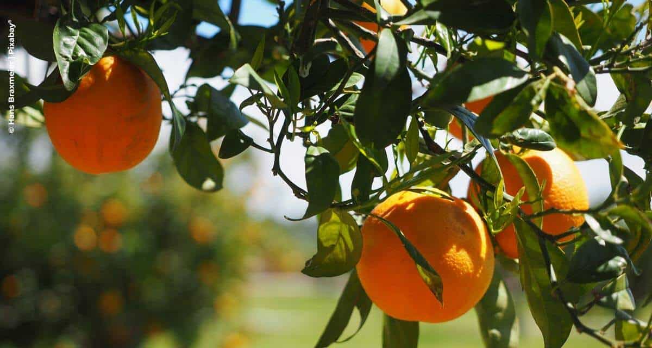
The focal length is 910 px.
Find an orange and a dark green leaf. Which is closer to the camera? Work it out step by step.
Orange: pixel (437, 244), depth ≈ 60.6 cm
Dark green leaf: pixel (384, 94), depth ≈ 46.6 cm
Comparison: 46.6 < 60.6
Closer: dark green leaf
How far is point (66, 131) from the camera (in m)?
0.649
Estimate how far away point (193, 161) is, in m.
0.719
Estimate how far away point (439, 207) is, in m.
0.619
